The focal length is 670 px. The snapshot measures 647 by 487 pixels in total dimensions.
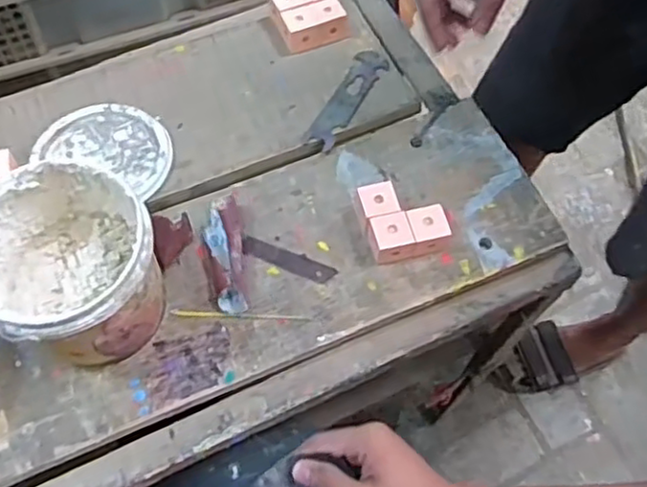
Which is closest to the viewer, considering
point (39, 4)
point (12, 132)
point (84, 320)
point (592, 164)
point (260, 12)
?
point (84, 320)

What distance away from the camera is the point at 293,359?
54.3 centimetres

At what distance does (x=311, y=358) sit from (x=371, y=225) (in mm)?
121

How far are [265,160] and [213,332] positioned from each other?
0.17 m

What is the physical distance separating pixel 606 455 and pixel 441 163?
79.6 centimetres

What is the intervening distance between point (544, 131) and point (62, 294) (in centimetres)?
58.6

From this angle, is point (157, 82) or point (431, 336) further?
point (157, 82)

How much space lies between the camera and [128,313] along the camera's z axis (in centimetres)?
48.0

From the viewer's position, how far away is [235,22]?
2.395 ft

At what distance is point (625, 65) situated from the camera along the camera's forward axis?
0.68m

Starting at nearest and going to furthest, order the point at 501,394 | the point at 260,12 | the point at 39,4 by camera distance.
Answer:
1. the point at 260,12
2. the point at 39,4
3. the point at 501,394

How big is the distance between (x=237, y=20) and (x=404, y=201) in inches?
11.43

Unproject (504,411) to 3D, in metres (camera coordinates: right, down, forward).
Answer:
(0.322, 0.298, 1.191)

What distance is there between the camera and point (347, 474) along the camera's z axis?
49.4 cm

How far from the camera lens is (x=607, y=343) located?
3.715 ft

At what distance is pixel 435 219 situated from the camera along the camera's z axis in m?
0.57

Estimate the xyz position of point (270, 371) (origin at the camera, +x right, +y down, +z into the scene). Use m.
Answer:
(-0.043, 0.103, 0.542)

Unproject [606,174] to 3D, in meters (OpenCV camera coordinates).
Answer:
(0.608, -0.147, 1.441)

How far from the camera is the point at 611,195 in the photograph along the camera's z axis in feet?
4.67

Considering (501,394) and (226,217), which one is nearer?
(226,217)

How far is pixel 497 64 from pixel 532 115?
75 mm

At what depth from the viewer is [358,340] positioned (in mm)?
560

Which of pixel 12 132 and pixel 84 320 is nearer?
pixel 84 320
